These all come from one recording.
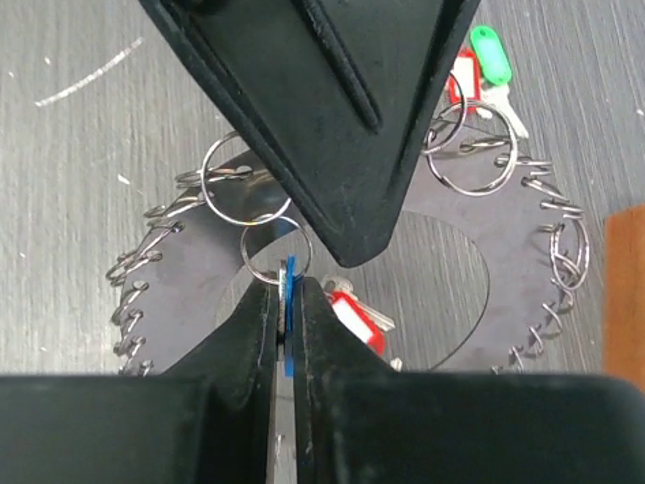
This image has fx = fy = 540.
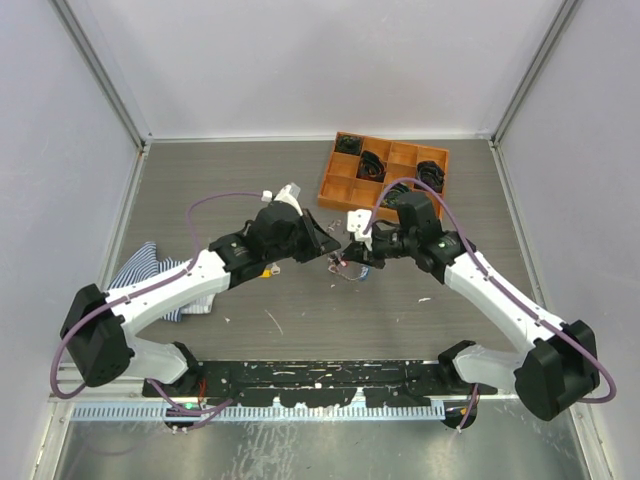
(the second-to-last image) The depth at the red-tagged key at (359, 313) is 13 inches.
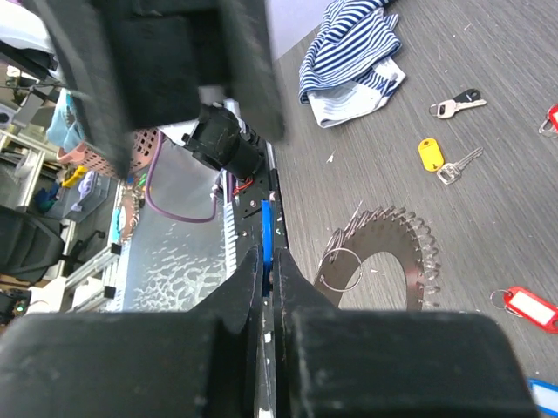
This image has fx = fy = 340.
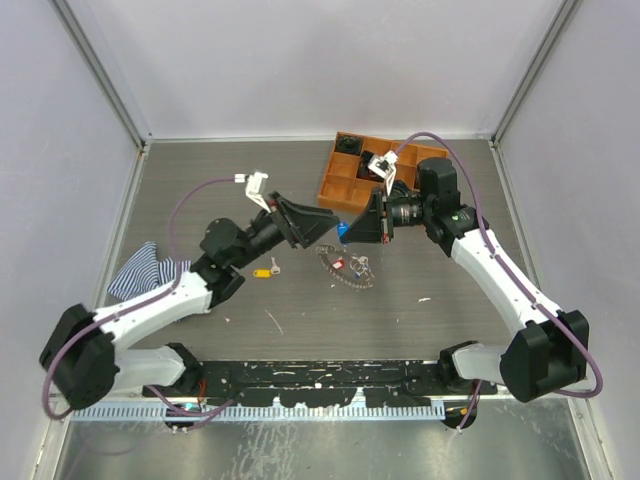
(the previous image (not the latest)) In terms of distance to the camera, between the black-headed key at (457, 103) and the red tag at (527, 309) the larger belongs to the black-headed key.
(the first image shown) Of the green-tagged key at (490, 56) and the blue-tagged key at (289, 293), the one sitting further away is the green-tagged key.
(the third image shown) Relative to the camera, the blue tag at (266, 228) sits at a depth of 5 inches.
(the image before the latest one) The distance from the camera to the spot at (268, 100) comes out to 4 inches.
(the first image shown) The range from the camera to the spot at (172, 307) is 6 inches.
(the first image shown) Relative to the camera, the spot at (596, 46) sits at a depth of 16 inches.
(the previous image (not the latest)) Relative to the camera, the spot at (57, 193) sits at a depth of 145 inches.
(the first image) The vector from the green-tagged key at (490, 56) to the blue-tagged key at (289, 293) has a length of 13 inches.
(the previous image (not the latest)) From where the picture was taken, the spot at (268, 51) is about 5 inches away.
